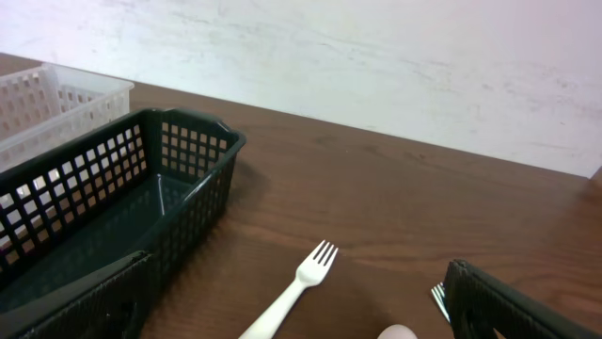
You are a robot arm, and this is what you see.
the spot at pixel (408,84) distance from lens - 55.1 cm
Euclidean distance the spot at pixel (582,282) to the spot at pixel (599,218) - 19.9 cm
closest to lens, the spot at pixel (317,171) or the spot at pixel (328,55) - The spot at pixel (317,171)
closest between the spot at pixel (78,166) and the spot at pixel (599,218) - The spot at pixel (78,166)
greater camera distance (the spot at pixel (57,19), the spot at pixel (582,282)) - The spot at pixel (57,19)
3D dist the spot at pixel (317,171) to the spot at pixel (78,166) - 28.8 cm
